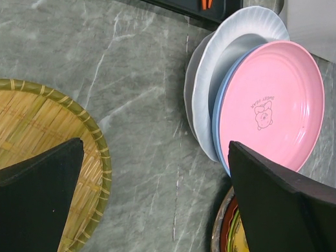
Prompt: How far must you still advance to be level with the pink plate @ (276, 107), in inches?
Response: Estimated 6.3 in.

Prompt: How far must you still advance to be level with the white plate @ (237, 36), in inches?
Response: Estimated 7.2 in.

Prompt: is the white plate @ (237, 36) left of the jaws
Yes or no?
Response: No

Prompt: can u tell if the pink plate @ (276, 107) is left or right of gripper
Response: Right, no doubt.

